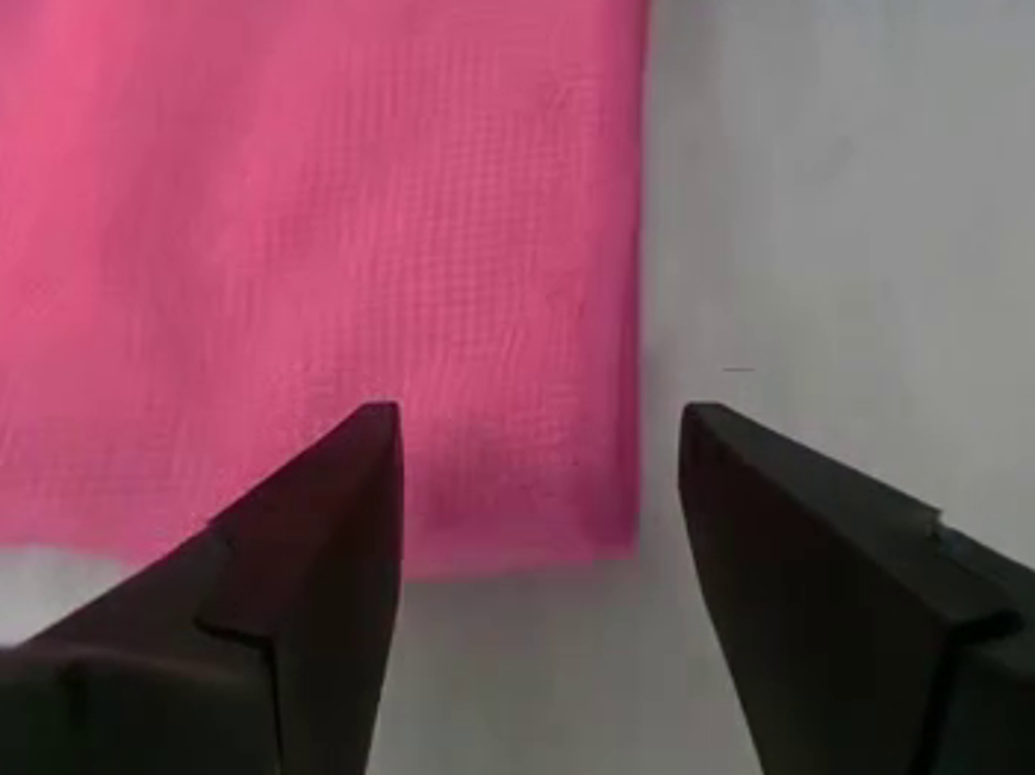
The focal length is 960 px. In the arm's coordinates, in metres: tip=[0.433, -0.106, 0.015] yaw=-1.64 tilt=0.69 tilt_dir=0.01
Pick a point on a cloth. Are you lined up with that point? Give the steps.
Cloth: at (75, 78)
Going straight down, the gripper lands at: (547, 472)
Error right in the image: about -0.066 m
Error up in the image: about 0.058 m
Image right, in the arm's axes = (cos(yaw), sin(yaw)) = (cos(-1.64), sin(-1.64)) = (-0.069, -0.998)
Image up, in the arm's axes = (-sin(yaw), cos(yaw)) = (0.998, -0.069)
Move = error right * image right + error up * image up = -0.066 * (-0.069, -0.998) + 0.058 * (0.998, -0.069) = (0.062, 0.062) m
New position = tip + move = (0.433, -0.106) + (0.062, 0.062) = (0.495, -0.044) m
Distance to move = sqrt(0.062^2 + 0.062^2) = 0.088 m
Lined up (within 0.02 m)? 0.088 >= 0.02, so no
